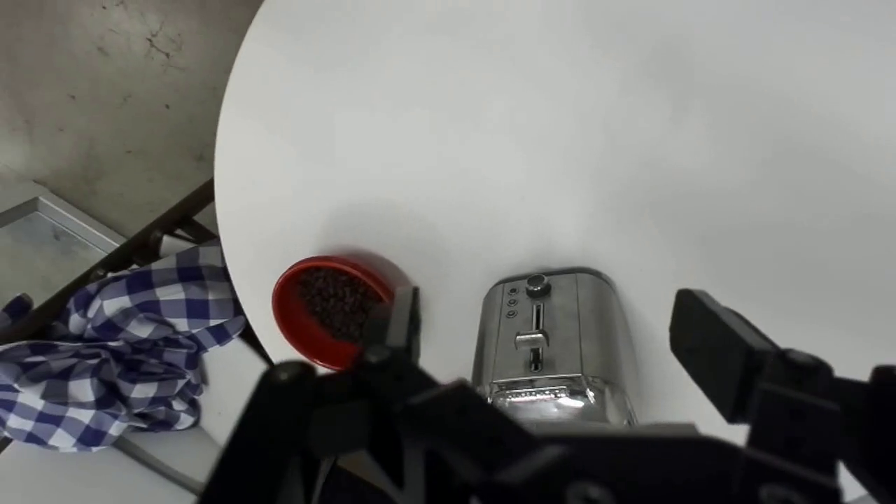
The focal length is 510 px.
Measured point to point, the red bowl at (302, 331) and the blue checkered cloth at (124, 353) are 23 inches apart.
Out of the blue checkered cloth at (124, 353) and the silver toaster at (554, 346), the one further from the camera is the blue checkered cloth.
